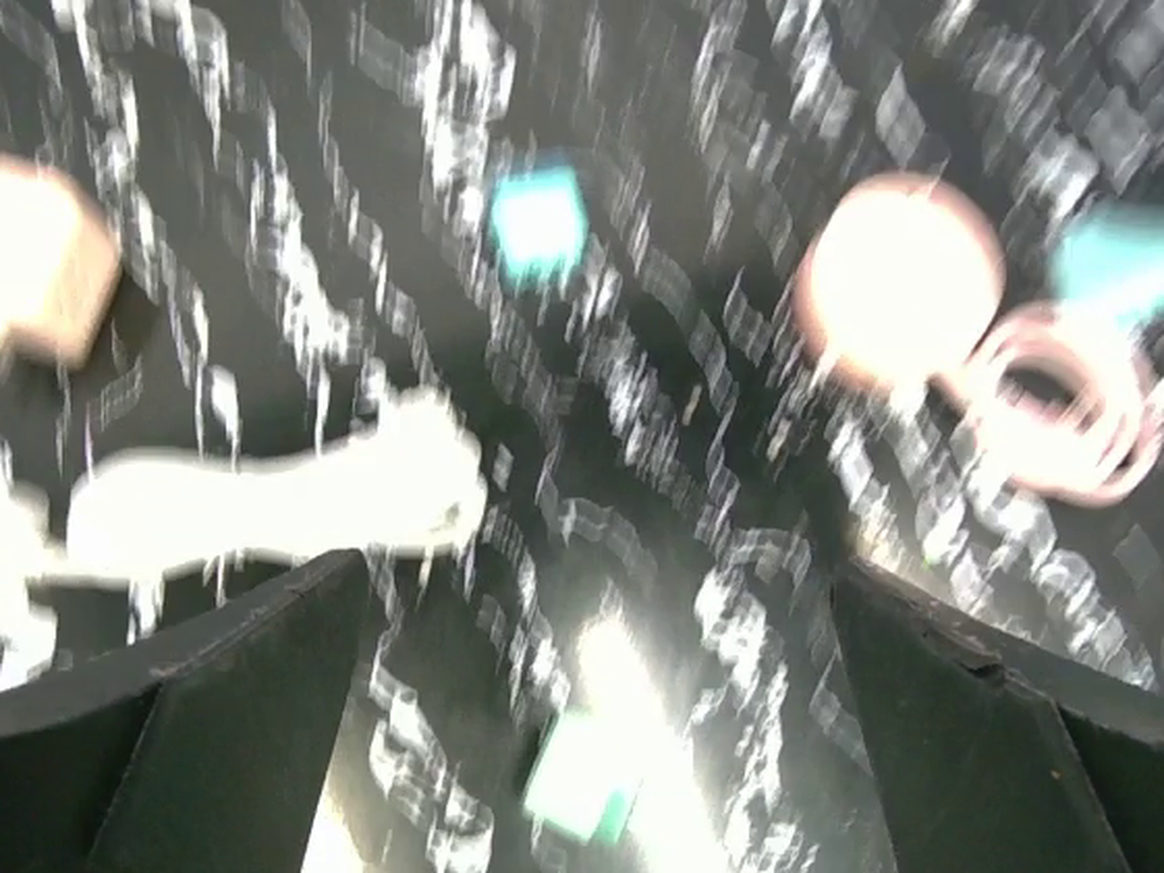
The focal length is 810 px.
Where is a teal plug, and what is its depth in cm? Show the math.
Pixel: (1131, 262)
Edge pixels: (1129, 327), (1142, 207)
Size in pixels = √((1142 - 1129)² + (327 - 207)²) = 121 px
Physical size ≈ 4.4 cm
Distance from the camera = focal length · physical size / size in pixels = 810 · 4.4 / 121 = 29.5 cm
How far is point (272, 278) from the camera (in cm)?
40.0
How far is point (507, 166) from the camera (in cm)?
43.6
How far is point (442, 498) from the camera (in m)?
0.36
